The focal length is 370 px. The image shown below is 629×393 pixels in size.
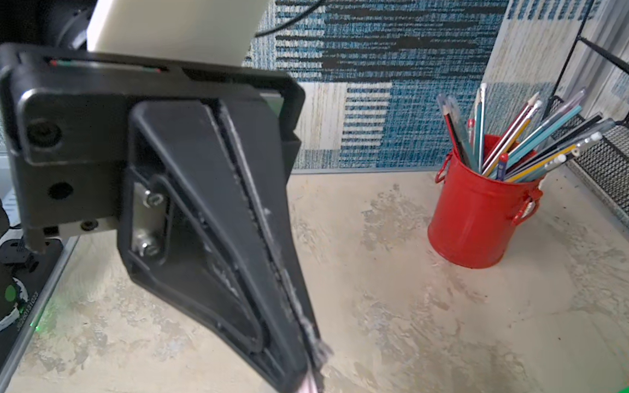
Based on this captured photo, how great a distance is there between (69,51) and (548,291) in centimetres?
49.0

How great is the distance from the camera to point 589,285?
1.441 feet

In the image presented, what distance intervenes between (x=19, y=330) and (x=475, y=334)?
0.47 metres

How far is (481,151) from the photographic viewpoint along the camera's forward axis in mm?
436

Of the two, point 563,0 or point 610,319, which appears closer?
point 610,319

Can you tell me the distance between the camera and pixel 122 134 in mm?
108

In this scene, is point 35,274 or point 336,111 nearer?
point 35,274

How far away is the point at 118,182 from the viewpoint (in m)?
0.12

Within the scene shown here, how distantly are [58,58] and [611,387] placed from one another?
0.47 meters

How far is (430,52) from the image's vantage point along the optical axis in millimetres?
580

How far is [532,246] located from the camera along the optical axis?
1.588 feet

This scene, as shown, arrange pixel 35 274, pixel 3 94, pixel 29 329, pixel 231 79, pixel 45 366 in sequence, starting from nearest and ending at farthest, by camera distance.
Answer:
1. pixel 3 94
2. pixel 231 79
3. pixel 45 366
4. pixel 29 329
5. pixel 35 274

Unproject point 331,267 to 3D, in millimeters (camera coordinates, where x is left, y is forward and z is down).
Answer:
(-19, 439, 80)

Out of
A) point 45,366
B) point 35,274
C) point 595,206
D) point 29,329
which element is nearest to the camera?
point 45,366

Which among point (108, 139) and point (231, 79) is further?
point (231, 79)

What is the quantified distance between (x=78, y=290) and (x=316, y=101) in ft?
1.36

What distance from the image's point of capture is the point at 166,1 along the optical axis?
0.11m

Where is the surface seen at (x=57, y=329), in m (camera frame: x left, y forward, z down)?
(0.265, 0.353, 0.127)

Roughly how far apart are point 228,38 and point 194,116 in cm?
3.2

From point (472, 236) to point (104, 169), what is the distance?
0.40 metres

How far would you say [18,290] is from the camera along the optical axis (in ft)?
1.17

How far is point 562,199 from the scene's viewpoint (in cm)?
56.3

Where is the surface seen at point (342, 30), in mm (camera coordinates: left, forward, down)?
(-37, 552, -215)
